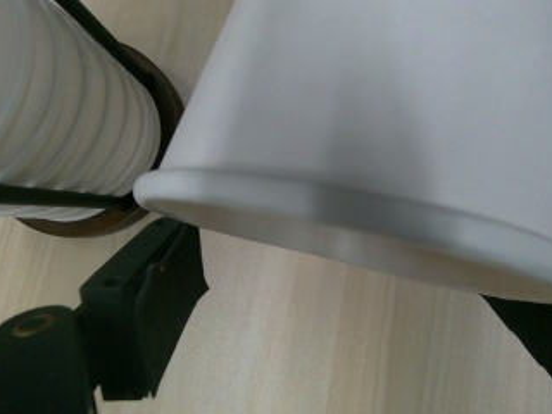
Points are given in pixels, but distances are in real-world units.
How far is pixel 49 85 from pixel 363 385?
0.592ft

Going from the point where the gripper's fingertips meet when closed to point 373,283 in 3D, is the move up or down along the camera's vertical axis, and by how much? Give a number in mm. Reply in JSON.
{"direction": "down", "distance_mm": 31}

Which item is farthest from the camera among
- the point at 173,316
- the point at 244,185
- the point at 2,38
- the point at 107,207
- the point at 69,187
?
the point at 107,207

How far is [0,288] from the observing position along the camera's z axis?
21.1cm

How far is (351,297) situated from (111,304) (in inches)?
5.66

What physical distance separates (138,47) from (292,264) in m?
0.151

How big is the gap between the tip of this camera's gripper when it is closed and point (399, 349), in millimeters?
101

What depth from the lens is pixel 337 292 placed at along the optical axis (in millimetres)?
188

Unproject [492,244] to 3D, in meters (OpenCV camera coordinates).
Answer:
(0.026, 0.004, 0.043)

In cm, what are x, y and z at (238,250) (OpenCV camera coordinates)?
(-1.9, 2.3, 19.8)

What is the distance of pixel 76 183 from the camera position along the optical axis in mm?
157

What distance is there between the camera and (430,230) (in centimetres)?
4.3

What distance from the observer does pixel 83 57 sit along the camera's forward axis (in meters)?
0.144

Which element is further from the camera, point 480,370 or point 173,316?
point 480,370

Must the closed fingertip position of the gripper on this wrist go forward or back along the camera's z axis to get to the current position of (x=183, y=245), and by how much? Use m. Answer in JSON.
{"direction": "back", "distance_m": 0.030}

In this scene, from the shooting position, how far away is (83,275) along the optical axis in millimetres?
208

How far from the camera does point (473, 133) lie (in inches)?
1.87

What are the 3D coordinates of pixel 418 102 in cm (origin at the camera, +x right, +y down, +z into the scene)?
(1.9, -1.4, 4.8)

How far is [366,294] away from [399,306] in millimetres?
17

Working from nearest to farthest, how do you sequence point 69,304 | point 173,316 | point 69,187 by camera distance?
point 173,316 < point 69,187 < point 69,304

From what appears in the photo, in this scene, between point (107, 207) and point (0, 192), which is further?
point (107, 207)

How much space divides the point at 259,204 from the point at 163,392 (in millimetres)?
182

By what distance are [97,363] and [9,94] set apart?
8.9cm

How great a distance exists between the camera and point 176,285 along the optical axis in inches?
3.19

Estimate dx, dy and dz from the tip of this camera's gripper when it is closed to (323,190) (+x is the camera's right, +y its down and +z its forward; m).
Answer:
(-0.013, -0.010, -0.066)

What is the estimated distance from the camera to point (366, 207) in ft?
0.146

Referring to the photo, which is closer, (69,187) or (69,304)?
(69,187)
